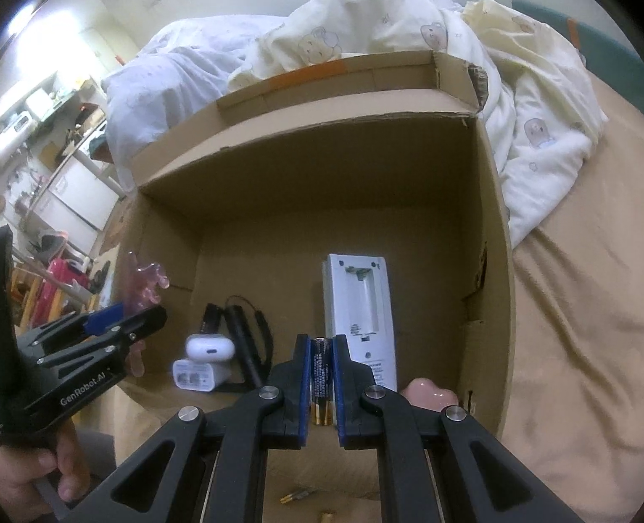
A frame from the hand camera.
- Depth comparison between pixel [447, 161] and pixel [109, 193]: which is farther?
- Pixel [109, 193].
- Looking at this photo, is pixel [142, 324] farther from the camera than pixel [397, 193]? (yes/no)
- No.
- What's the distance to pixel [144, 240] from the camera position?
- Roughly 20.6 centimetres.
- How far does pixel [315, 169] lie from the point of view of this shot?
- Roughly 17.0 centimetres.
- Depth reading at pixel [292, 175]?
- Roughly 18.0 centimetres.
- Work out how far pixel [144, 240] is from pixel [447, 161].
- Roughly 26.0 centimetres.
